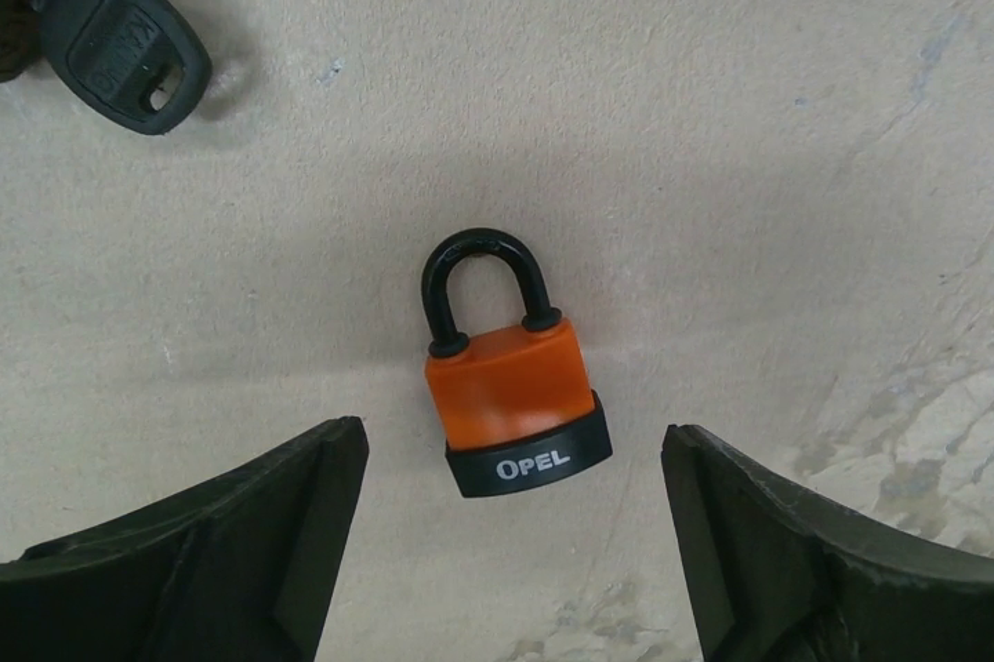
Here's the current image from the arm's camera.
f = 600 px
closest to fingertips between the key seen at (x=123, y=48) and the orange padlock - The orange padlock.
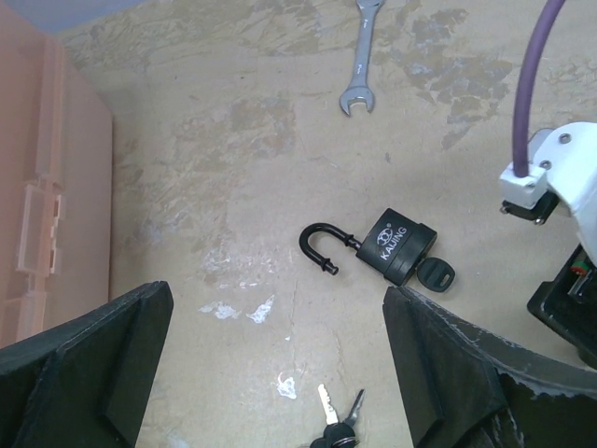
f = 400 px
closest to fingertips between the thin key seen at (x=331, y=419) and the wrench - The thin key.
